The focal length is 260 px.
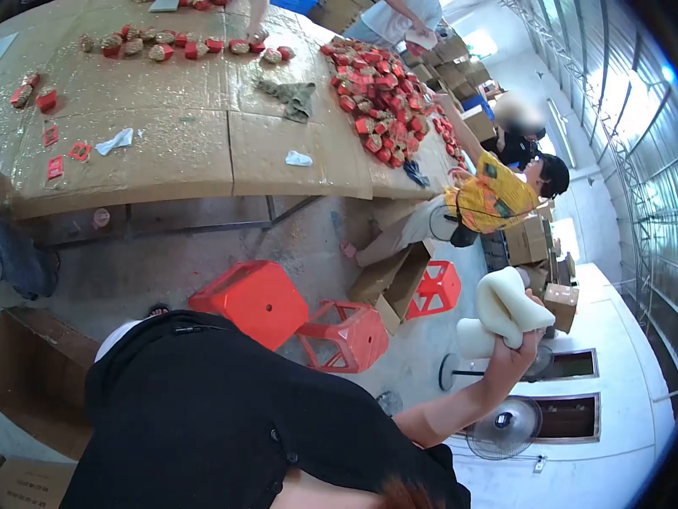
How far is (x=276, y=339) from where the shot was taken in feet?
3.278

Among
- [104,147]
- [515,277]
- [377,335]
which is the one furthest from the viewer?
[377,335]

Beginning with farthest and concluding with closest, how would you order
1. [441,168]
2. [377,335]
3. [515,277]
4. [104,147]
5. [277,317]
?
[441,168] → [377,335] → [277,317] → [104,147] → [515,277]

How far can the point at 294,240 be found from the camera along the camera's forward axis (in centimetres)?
158.1

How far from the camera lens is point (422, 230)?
4.409 feet

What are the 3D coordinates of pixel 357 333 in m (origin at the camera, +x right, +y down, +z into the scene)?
(0.089, 0.370, 1.185)

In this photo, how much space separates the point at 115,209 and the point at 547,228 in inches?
194.03

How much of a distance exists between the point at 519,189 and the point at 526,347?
39.18 inches

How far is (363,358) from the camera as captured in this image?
118.2 cm

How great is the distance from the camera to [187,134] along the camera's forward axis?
58.6cm

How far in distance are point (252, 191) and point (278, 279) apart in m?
0.403

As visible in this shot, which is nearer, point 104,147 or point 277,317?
point 104,147

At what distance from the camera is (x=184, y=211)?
1155mm

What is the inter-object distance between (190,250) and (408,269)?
5.226 ft

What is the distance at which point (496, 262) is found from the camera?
139.72 inches

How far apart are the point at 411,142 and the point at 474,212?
458 mm

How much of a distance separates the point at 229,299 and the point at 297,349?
64.7cm

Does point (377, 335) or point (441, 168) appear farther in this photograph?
point (441, 168)

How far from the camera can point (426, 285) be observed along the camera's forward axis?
2.198m

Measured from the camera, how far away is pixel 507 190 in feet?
3.145

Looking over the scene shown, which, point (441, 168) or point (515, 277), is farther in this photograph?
point (441, 168)

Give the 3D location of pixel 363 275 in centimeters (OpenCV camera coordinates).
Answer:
(16.9, 14.6, 178.5)

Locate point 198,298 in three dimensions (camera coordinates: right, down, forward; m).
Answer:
(-0.684, 0.215, 1.137)
